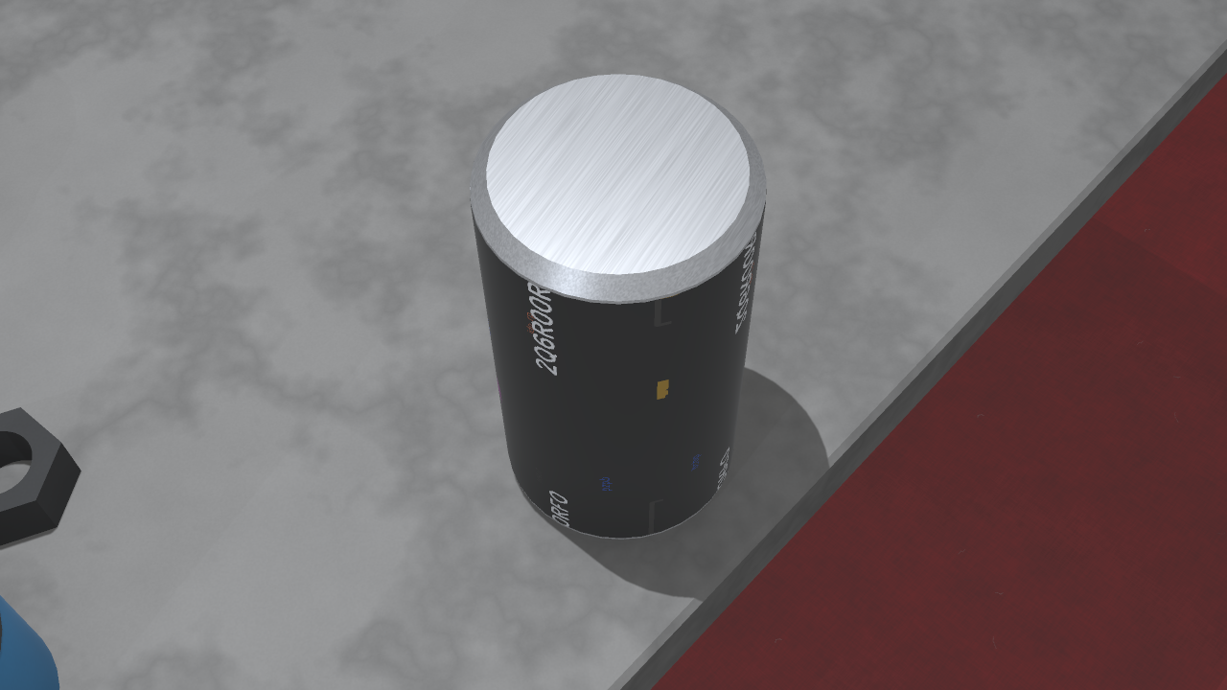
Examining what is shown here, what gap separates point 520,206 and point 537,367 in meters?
0.042

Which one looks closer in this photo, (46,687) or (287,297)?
(46,687)

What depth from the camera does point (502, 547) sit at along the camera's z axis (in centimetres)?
38.1

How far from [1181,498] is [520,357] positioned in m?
1.181

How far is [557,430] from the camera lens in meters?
0.335

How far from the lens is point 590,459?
34.2 cm

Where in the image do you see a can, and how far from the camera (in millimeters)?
(618, 295), 283 millimeters

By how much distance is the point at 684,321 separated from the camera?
295mm

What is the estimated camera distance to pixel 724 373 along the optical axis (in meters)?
0.328

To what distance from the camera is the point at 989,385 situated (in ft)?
4.628

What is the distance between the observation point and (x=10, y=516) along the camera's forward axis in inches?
14.70

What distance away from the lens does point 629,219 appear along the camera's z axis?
0.290 meters

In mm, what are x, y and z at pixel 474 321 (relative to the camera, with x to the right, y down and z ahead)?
(-44, -7, 425)

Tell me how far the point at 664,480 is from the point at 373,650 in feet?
0.301

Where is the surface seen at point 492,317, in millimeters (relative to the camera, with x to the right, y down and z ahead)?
(-29, -7, 323)

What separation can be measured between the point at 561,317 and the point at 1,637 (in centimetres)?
15.9

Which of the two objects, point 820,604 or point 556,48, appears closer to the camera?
point 556,48
